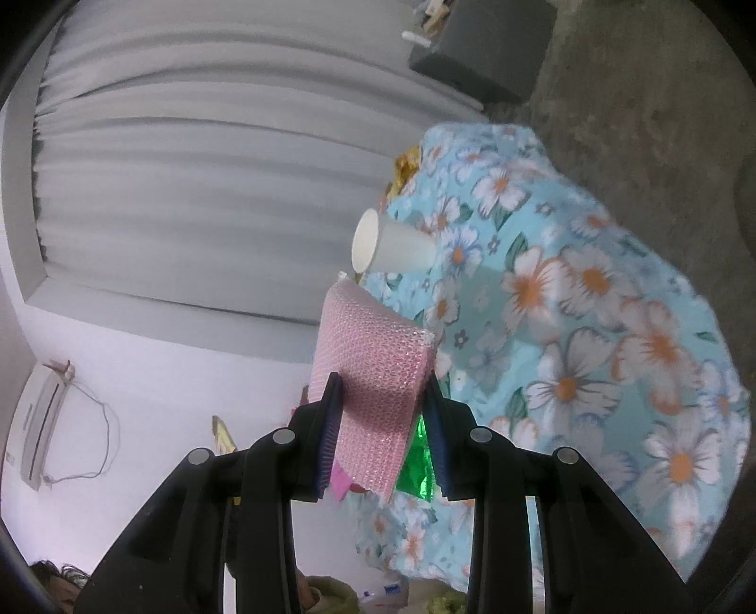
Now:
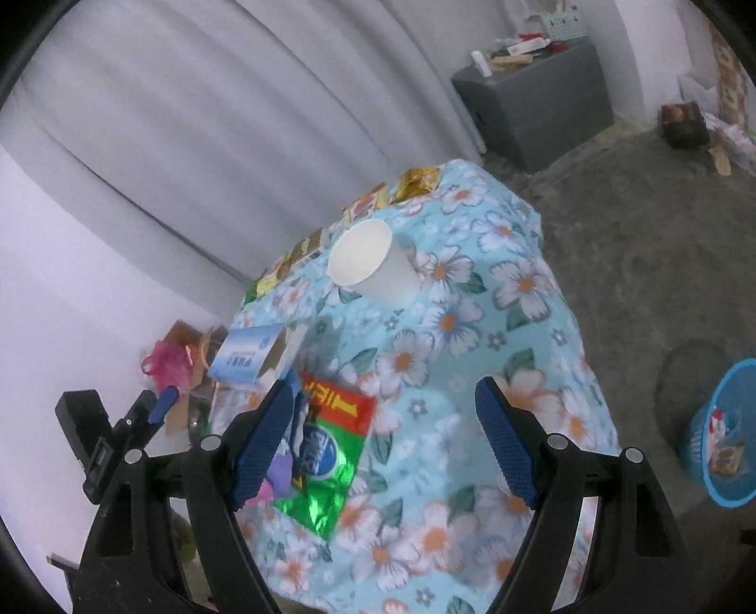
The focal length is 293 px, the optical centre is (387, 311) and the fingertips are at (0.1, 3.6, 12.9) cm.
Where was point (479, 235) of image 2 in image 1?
[455, 173]
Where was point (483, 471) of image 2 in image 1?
[521, 367]
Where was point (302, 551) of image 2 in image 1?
[416, 522]
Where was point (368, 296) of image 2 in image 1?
[406, 273]
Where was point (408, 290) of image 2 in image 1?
[429, 251]
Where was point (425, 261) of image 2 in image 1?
[431, 221]
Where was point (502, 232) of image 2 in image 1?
[471, 159]
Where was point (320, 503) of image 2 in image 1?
[416, 465]
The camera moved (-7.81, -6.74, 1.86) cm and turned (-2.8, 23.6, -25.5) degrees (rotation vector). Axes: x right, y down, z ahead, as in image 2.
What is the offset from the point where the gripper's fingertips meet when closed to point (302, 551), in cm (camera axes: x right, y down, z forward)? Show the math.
Match in image 1: (416, 522)
Lens distortion: too large to triangulate
Estimated depth ≈ 22.3 cm
Right of the camera ≈ -9.1 cm
Down from the camera ≈ 25.7 cm
From the fingertips = (right, down, depth) - fingertips = (-9.1, 25.7, 22.3) - (0.1, 3.6, 12.9) = (-9.2, 22.1, 9.4) cm
Between the fingers? no
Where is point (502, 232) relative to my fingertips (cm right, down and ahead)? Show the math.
Match in image 1: (471, 159)
Lens distortion: too large to triangulate
Estimated depth ≈ 27.0 cm
Right of the camera ≈ 11.5 cm
Down from the camera ≈ -8.0 cm
From the fingertips = (right, down, depth) - fingertips = (11.5, -8.0, 27.0) - (0.1, 3.6, 12.9) = (11.4, -11.6, 14.1) cm
Between the fingers? no
